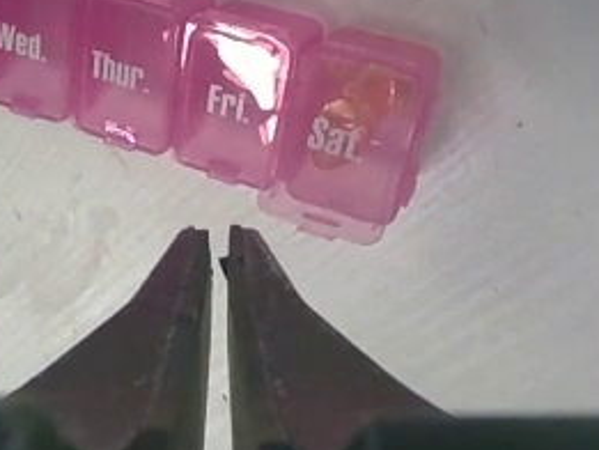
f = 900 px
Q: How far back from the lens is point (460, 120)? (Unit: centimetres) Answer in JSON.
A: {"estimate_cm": 21.2}
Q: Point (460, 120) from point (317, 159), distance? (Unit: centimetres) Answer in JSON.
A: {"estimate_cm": 3.6}
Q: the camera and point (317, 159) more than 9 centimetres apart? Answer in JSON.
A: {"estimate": true}
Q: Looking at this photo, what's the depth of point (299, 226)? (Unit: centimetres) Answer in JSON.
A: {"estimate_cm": 23.6}
